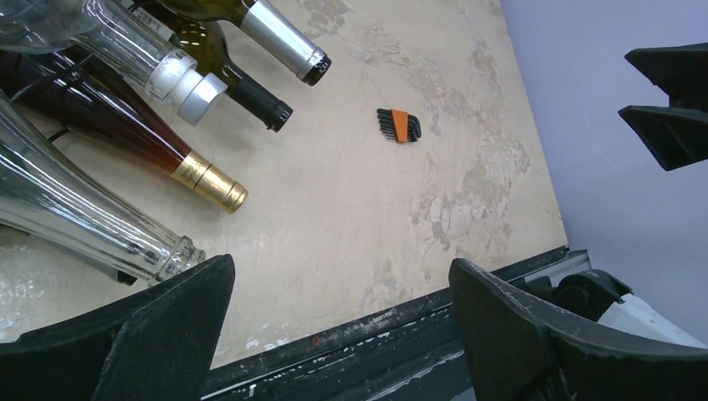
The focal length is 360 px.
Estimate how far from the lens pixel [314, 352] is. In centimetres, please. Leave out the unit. 39.1
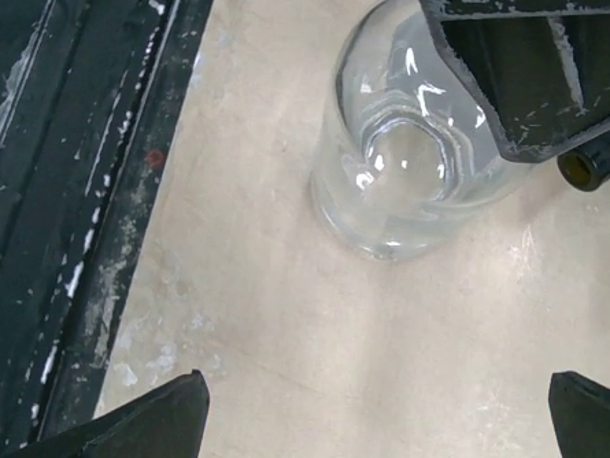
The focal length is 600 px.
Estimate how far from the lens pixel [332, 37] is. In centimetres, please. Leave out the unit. 37.8
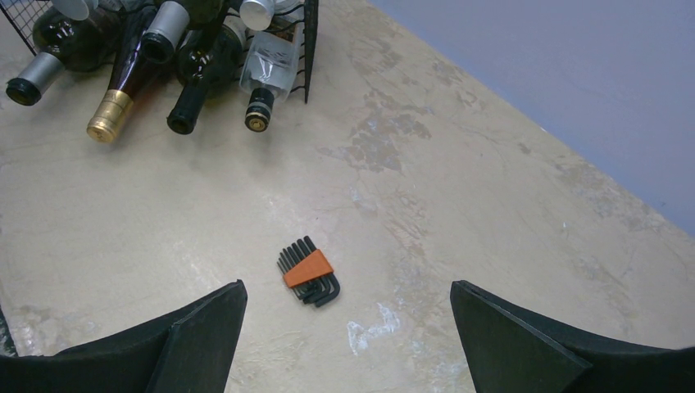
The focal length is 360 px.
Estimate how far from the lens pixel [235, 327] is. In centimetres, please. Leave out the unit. 13.2
